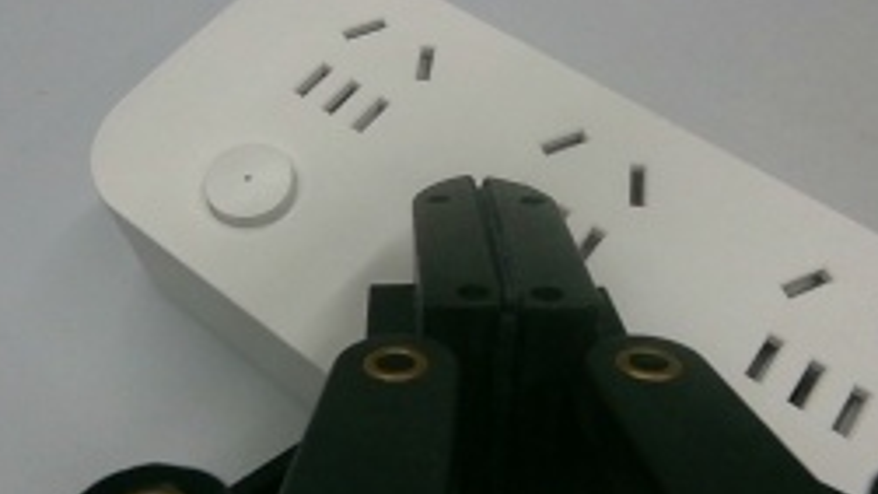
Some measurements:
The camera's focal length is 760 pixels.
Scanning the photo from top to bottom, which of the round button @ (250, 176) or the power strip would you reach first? The power strip.
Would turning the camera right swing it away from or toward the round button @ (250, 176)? Away from.
